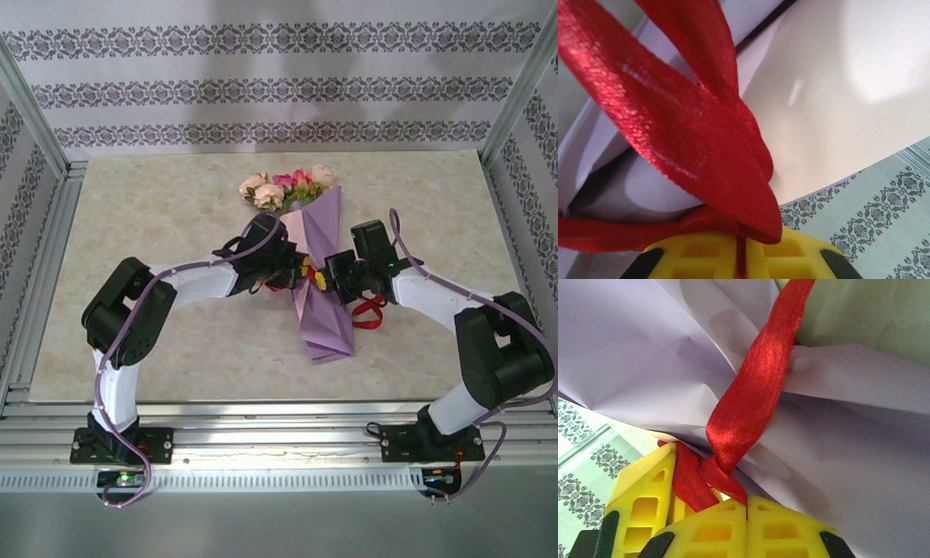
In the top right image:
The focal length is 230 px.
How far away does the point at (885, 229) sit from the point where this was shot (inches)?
It's about 21.8 in away.
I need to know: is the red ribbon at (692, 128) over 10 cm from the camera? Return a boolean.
false
